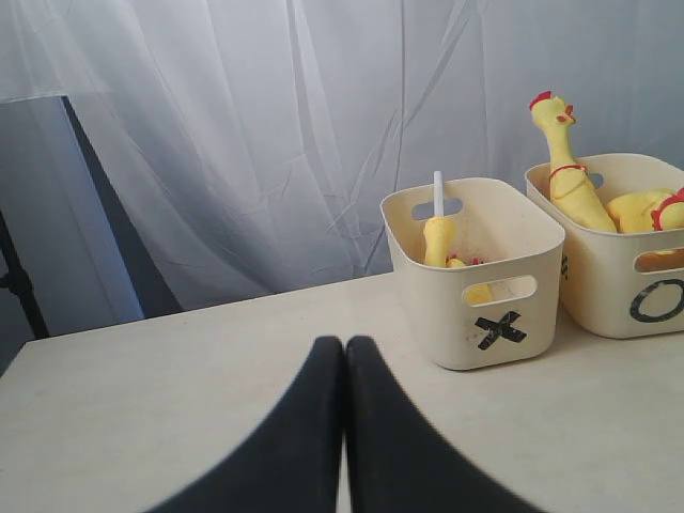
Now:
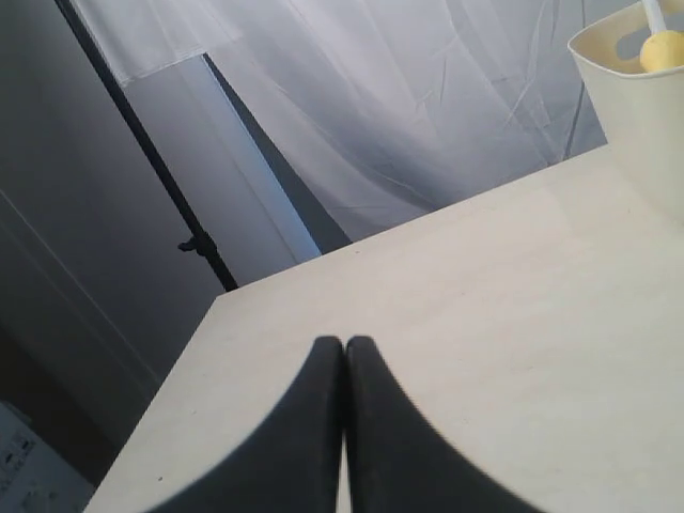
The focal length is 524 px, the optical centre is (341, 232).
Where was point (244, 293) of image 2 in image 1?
[56, 344]
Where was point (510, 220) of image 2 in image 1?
[317, 323]
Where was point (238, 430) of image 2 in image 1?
[47, 493]
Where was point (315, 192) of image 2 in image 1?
[148, 245]
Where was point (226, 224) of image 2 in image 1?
[39, 253]
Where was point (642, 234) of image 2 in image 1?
[403, 359]
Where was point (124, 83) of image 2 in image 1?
out of view
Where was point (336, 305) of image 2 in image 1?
[157, 375]
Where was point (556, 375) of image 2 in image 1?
hidden
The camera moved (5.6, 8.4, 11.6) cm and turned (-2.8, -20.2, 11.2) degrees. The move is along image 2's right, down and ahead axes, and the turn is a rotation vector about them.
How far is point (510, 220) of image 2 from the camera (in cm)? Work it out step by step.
In image 1: (317, 323)
Lens distortion: small
Corrected for the turn = (317, 323) rotated by (2.8, 20.2, -11.2) degrees = (522, 285)
Shift in y = 285 - 220 = 65 px
Pixels from centre = 285 - 232 = 53 px
Depth = (focal length * move down - pixels from centre * move ahead) / shift = (524 * 8.4 - 53 * 11.6) / 65 = (4401.6 - 614.8) / 65 = 3786.8 / 65 = 58.3 cm
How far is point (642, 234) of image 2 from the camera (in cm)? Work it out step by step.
In image 1: (403, 359)
Lens distortion: small
Corrected for the turn = (403, 359) rotated by (2.8, 20.2, -11.2) degrees = (629, 310)
Shift in y = 310 - 234 = 76 px
Pixels from centre = 310 - 232 = 78 px
Depth = (focal length * move down - pixels from centre * move ahead) / shift = (524 * 8.4 - 78 * 11.6) / 76 = (4401.6 - 904.8) / 76 = 3496.8 / 76 = 46.0 cm
